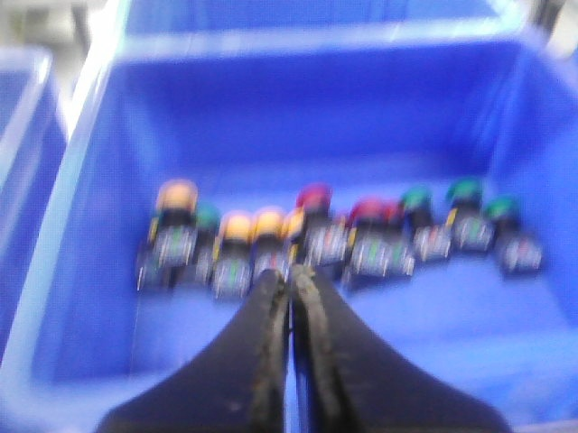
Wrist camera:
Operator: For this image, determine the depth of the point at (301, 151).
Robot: 20.8 inches
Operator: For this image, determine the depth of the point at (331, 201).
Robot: 20.2 inches
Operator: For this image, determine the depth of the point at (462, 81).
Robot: 18.9 inches
